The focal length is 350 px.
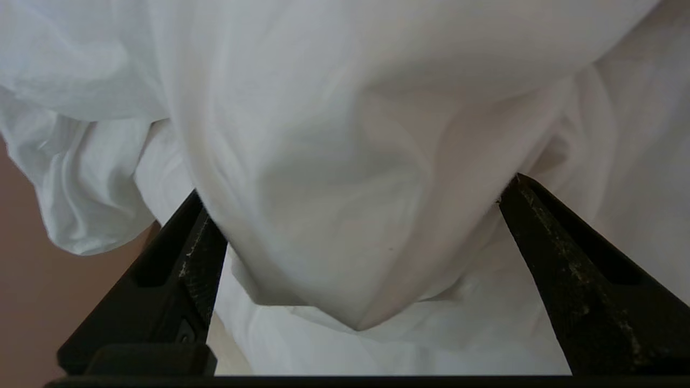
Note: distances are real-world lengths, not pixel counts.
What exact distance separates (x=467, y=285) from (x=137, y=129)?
1.672ft

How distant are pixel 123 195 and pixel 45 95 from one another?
22.7cm

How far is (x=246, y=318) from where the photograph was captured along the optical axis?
29.9 cm

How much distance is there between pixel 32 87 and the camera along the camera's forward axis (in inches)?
15.79

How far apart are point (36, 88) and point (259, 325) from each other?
1.264 feet

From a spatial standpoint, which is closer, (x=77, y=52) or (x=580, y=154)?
(x=580, y=154)

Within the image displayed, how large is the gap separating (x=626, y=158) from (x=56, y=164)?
68.2cm

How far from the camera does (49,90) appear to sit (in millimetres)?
396

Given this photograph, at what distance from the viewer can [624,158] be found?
5.47 inches

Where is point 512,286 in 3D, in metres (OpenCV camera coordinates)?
(0.067, 0.038, 0.142)

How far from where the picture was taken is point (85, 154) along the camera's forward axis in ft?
1.789

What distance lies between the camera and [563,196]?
0.438 ft

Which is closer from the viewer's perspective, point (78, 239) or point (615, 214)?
point (615, 214)

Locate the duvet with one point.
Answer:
(324, 108)

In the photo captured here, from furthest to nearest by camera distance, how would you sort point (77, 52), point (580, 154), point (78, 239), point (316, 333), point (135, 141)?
point (78, 239)
point (135, 141)
point (77, 52)
point (316, 333)
point (580, 154)

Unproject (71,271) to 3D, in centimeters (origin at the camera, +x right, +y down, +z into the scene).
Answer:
(-102.3, 28.5, 128.1)

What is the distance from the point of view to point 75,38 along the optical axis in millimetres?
354

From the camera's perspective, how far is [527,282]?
0.140m
